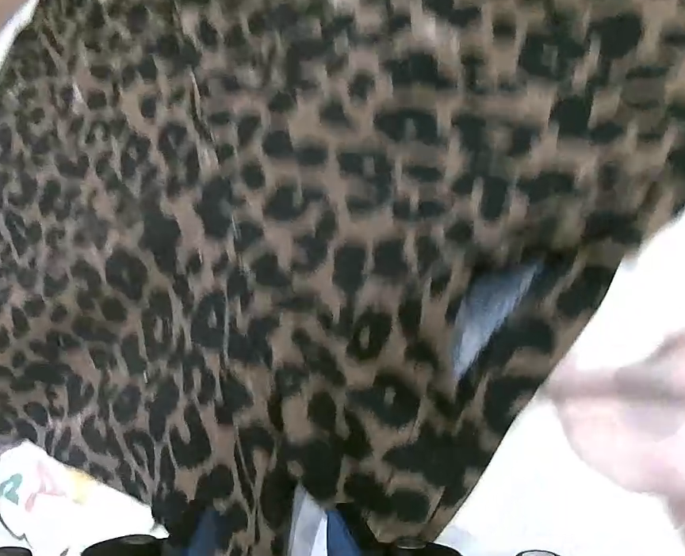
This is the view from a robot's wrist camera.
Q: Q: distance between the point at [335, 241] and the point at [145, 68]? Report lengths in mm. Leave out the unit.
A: 168
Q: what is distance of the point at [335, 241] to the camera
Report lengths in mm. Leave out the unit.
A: 224
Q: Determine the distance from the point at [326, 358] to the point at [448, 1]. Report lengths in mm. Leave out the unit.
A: 149
